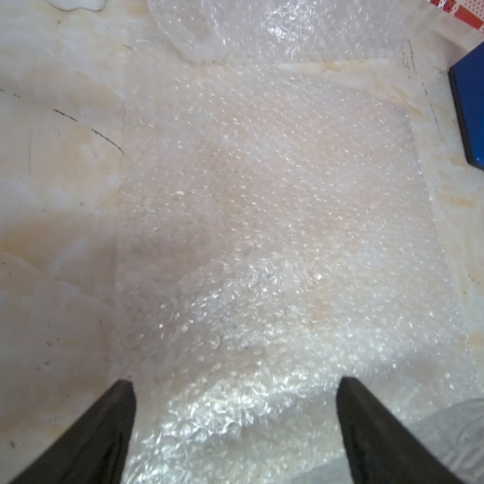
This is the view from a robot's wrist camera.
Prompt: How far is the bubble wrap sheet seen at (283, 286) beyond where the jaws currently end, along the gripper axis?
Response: 10 cm

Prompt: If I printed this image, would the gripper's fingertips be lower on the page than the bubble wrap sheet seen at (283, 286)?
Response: Yes

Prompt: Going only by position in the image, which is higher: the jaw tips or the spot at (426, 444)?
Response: The jaw tips

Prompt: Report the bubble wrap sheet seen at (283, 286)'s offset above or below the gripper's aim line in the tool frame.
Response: 3 cm down

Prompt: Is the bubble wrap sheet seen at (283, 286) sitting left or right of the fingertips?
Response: Right

